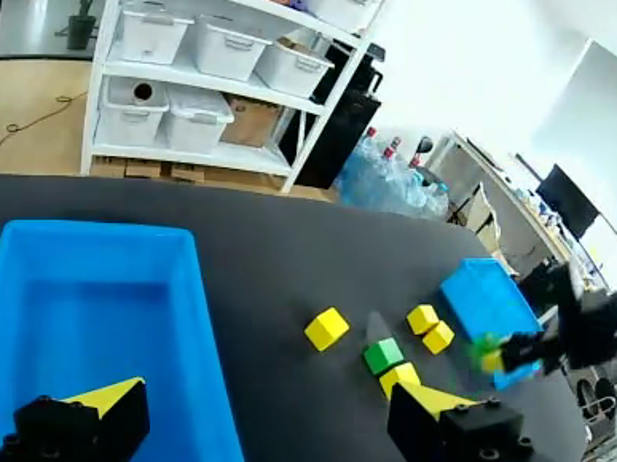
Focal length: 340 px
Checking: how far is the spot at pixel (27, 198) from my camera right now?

Estimated at 11.3 in.

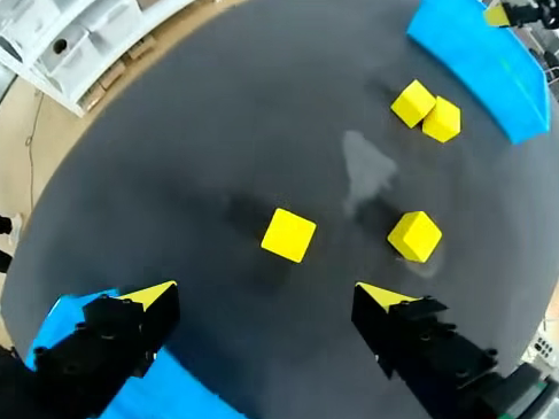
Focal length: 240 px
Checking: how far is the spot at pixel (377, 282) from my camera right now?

Estimated at 7.6 in.

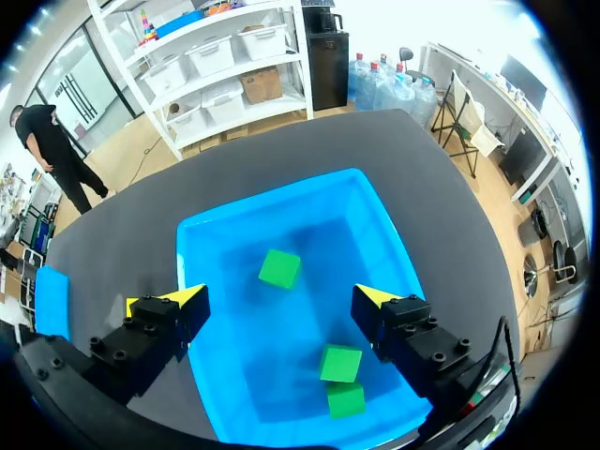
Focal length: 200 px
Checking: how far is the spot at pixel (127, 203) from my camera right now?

Estimated at 11.4 in.

